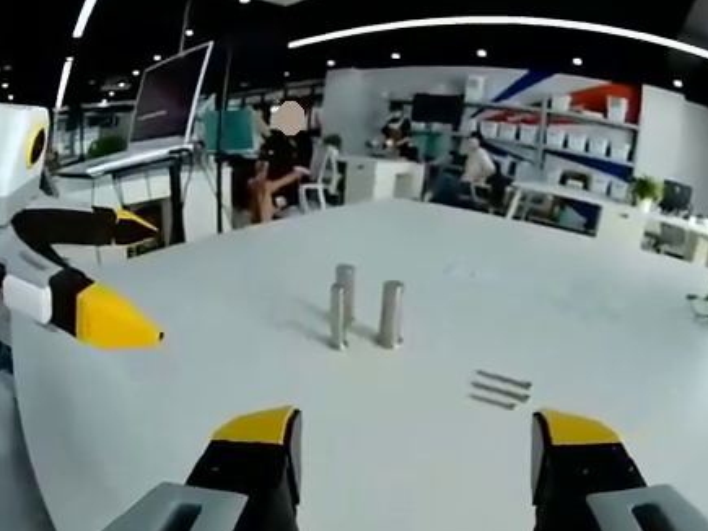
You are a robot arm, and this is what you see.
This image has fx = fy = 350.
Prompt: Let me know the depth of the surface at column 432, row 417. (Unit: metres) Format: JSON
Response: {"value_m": 0.234}

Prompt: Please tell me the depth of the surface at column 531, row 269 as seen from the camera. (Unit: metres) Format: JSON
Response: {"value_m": 0.557}

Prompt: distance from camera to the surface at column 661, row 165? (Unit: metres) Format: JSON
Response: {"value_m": 3.289}

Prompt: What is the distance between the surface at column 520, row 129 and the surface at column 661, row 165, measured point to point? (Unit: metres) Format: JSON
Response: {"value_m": 2.293}

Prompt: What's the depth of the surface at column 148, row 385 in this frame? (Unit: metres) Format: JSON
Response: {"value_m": 0.242}

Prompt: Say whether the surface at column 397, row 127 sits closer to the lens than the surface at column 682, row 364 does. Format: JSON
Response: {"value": false}

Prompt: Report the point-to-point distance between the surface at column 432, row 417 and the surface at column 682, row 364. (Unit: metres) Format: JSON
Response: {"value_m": 0.328}

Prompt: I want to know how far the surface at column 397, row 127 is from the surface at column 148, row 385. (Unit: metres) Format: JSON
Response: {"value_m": 4.501}

